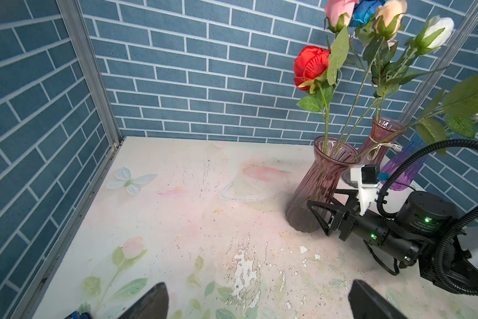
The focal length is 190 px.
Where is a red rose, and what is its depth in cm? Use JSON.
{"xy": [310, 66], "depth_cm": 33.9}
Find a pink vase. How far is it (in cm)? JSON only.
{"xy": [316, 188], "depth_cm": 40.4}
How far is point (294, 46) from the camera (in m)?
0.60
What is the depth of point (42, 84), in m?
0.41
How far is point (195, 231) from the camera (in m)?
0.44
